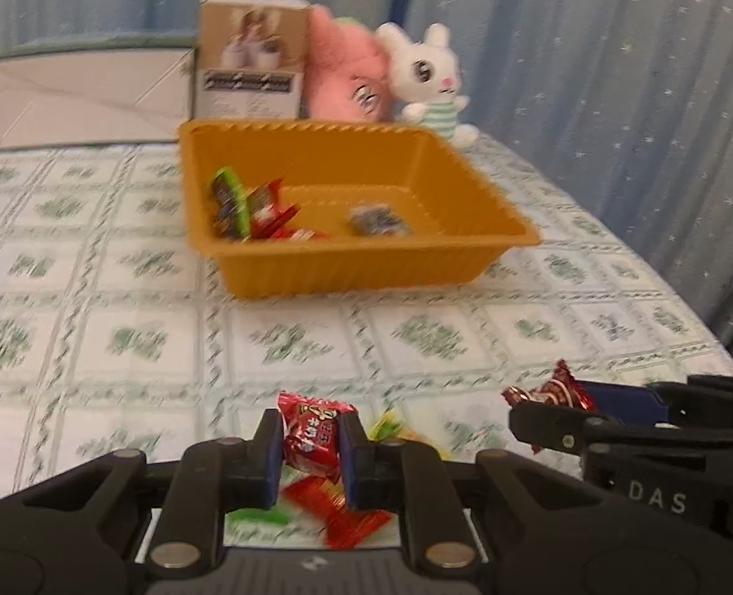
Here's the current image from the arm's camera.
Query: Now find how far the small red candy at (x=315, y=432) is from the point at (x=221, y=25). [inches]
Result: My estimate is 20.4 inches.
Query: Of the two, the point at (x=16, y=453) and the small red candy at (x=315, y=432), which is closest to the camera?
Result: That would be the small red candy at (x=315, y=432).
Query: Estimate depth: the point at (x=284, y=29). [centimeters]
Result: That's 49.9 centimeters.
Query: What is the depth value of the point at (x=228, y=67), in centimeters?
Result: Roughly 50.8 centimeters.
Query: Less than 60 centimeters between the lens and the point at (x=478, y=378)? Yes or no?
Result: yes
